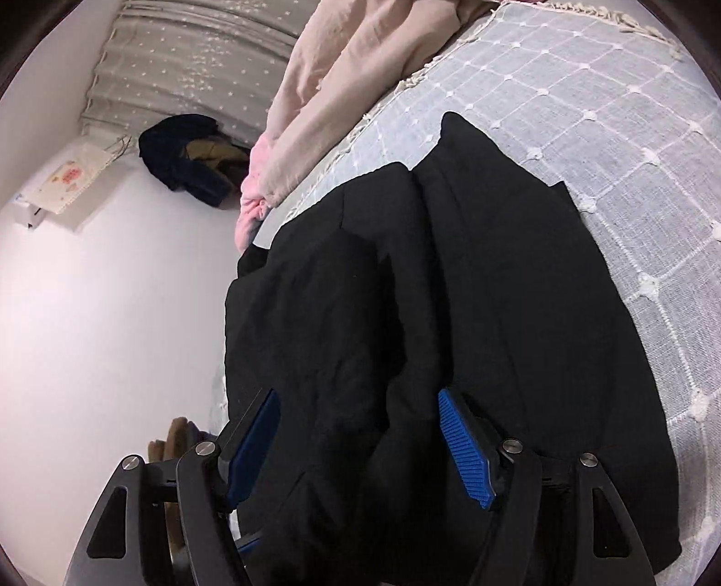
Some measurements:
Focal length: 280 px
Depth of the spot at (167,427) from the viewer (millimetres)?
about 1029 millimeters
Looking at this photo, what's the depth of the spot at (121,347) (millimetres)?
about 1061 millimeters
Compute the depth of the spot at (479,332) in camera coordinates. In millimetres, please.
about 143 millimeters
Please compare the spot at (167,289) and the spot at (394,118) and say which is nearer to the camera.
the spot at (394,118)
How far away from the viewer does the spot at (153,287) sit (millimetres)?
about 1354 millimeters
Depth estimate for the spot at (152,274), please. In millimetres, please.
about 1384 millimeters
